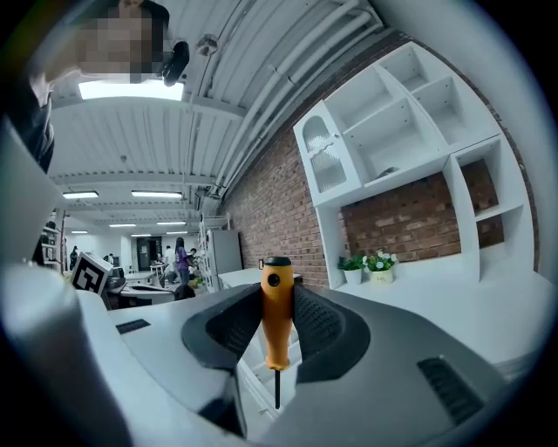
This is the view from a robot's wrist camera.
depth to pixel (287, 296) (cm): 9.5
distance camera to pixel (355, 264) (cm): 66.5
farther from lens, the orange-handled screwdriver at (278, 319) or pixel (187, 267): pixel (187, 267)
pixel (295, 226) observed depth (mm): 1340
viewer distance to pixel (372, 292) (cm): 50.5
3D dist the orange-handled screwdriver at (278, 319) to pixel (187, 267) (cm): 359.3
